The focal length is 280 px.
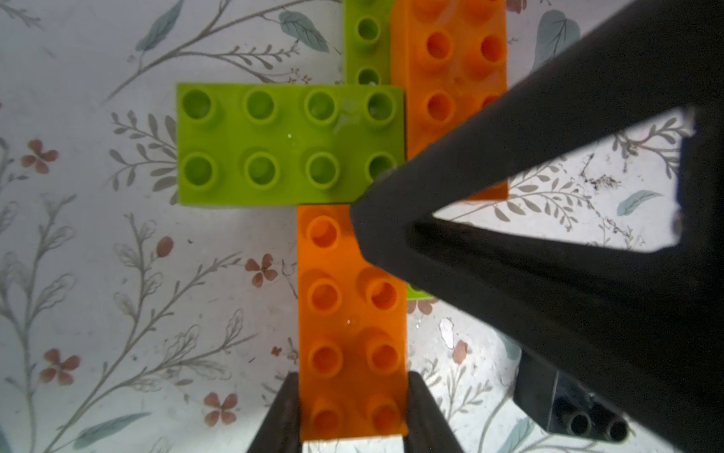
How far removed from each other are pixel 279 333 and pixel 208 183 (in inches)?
2.43

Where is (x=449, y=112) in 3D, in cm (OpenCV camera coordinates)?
(2.5, -3.0, 8.0)

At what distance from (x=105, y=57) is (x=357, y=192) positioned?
11.0cm

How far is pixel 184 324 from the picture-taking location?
0.350ft

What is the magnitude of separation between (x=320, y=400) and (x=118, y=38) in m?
0.14

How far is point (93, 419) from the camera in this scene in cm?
10.4

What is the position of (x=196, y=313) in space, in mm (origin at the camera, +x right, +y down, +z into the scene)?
(-64, 31, 107)

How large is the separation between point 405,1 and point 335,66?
0.123 feet

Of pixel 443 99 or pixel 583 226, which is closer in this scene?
pixel 443 99

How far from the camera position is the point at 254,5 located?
4.30 inches

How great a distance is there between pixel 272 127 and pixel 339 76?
0.156 ft

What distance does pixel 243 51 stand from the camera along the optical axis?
4.28 inches

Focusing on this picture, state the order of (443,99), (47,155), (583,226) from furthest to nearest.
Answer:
(583,226) → (47,155) → (443,99)

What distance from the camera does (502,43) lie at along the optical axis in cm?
8.3

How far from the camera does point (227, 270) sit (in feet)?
0.35

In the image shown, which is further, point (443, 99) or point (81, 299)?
point (81, 299)

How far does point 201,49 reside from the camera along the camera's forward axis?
4.23 inches

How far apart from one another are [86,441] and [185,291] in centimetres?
6.4

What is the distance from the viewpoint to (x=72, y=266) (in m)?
0.10

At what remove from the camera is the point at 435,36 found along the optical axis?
81 millimetres

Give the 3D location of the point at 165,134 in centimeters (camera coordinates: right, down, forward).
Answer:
(-7.5, -3.3, 10.6)

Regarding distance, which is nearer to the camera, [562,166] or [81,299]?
[81,299]

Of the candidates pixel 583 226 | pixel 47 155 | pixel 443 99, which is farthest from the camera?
pixel 583 226
